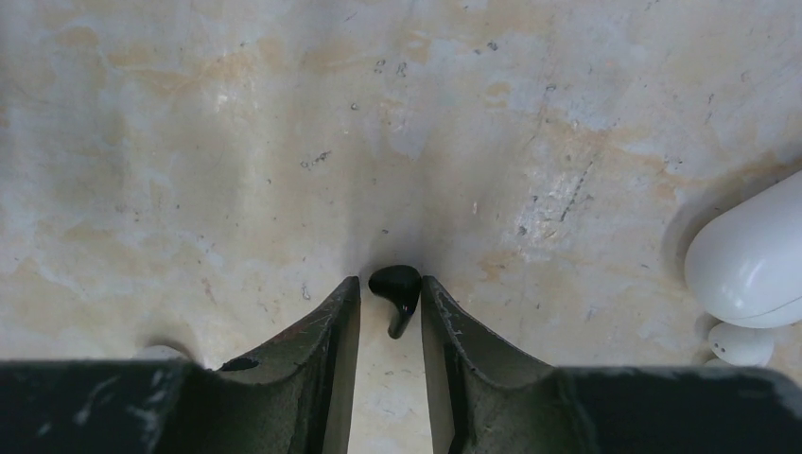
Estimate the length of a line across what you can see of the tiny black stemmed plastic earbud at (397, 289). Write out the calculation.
Actual size ≈ 2.1 cm
Edge pixels: (388, 266), (410, 318)
Size in pixels = √((410 - 388)² + (318 - 266)²) = 56 px
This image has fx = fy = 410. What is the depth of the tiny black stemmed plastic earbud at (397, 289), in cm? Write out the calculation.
Distance = focal length · actual size / size in pixels = 410 · 2.1 / 56 = 15.4 cm
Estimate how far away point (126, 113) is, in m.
0.14
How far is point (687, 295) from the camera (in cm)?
14.5
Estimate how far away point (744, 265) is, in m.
0.12
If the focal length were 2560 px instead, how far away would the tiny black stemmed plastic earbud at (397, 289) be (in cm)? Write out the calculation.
Distance = focal length · actual size / size in pixels = 2560 · 2.1 / 56 = 96.0 cm
